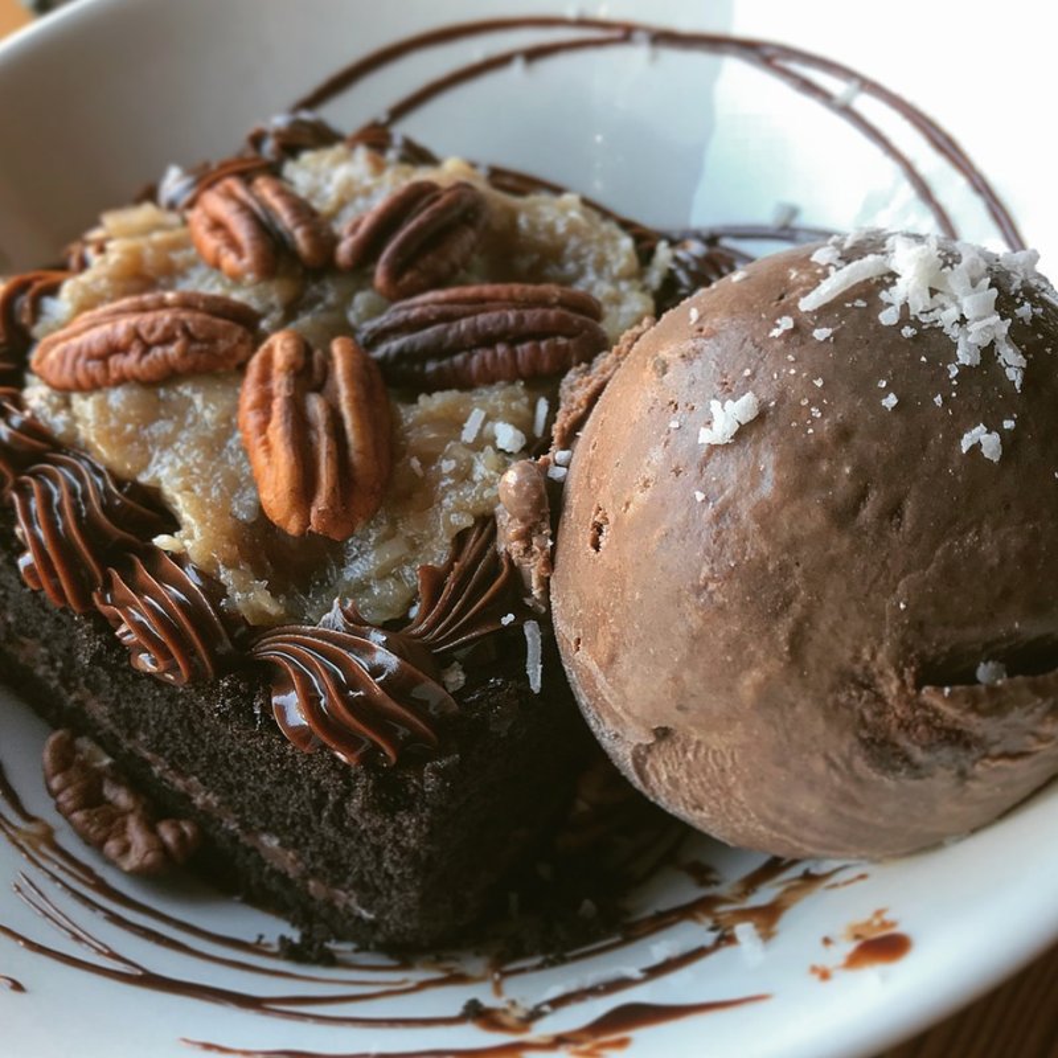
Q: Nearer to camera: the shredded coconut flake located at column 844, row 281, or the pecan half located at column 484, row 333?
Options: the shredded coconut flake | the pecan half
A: the shredded coconut flake
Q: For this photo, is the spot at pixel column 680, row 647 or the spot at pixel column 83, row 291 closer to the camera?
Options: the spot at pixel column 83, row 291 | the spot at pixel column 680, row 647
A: the spot at pixel column 680, row 647
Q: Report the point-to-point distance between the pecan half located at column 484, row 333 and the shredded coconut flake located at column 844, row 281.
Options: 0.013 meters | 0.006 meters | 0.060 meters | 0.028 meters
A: 0.060 meters
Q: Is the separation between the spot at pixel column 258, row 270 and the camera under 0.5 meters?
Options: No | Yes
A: Yes
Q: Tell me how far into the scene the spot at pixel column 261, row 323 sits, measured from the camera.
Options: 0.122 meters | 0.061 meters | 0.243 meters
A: 0.243 meters
